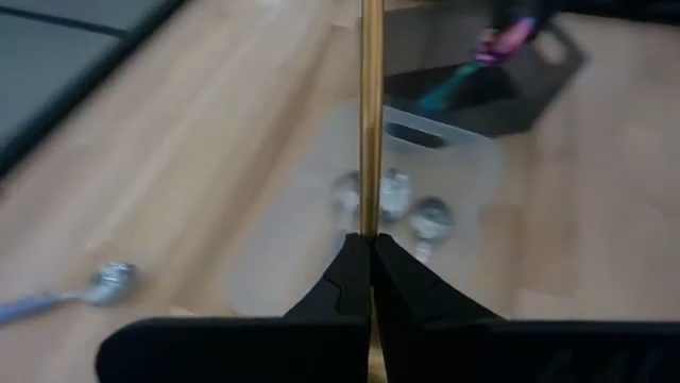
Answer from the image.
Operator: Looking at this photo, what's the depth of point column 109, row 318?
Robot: 28.0 cm
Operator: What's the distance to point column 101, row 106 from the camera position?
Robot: 41.8 cm
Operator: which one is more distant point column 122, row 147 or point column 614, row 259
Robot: point column 122, row 147
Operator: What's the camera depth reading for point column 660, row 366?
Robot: 3.7 cm
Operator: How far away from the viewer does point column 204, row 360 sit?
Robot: 3.5 cm
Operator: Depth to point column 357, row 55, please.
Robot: 44.9 cm
